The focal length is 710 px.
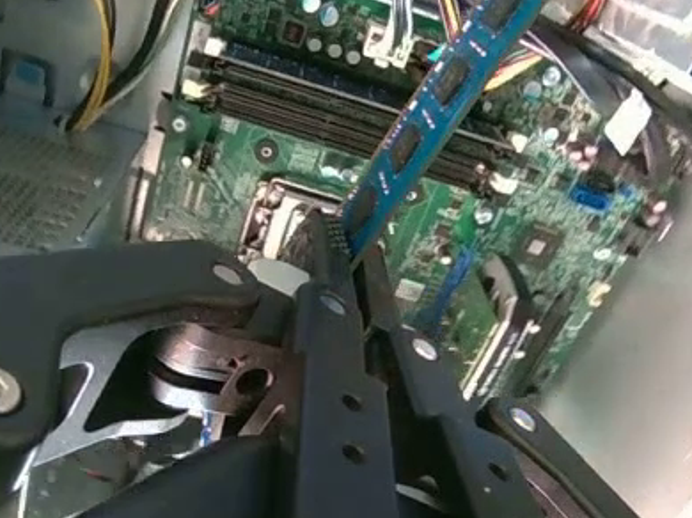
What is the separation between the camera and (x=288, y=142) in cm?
34.2

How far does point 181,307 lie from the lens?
10.4 centimetres

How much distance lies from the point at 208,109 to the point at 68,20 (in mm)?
77

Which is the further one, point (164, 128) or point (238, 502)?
point (164, 128)

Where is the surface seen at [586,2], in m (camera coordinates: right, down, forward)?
(0.086, -0.092, 0.268)

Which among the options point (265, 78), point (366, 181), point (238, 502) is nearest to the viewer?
point (238, 502)

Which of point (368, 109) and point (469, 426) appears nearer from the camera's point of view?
point (469, 426)

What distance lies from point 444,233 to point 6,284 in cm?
29.5

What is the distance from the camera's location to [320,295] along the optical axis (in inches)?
4.93

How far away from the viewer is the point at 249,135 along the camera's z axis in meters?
0.340

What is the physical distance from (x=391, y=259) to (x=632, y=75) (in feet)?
0.483

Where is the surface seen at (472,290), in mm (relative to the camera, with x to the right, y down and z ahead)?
(60, 15, 346)

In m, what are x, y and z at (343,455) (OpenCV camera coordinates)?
(0.000, 0.025, 0.087)

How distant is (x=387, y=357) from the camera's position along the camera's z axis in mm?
126

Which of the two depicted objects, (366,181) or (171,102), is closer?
(366,181)

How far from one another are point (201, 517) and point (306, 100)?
0.878ft

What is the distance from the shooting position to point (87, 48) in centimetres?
32.8

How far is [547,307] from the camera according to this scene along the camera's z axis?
387mm

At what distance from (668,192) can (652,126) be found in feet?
0.311

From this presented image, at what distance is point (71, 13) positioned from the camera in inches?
12.59

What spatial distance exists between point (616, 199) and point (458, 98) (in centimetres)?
23.5

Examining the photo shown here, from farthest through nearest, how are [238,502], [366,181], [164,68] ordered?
[164,68], [366,181], [238,502]

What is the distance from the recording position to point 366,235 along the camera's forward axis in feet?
0.520
